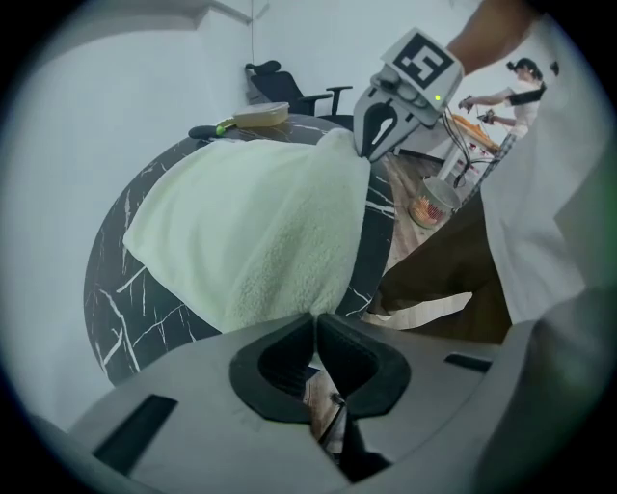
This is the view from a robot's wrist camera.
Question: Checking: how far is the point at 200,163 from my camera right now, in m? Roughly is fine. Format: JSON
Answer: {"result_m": 0.22}

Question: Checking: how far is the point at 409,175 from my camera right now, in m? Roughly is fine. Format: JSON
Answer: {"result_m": 1.38}

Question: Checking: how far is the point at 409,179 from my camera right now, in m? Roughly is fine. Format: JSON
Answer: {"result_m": 1.33}

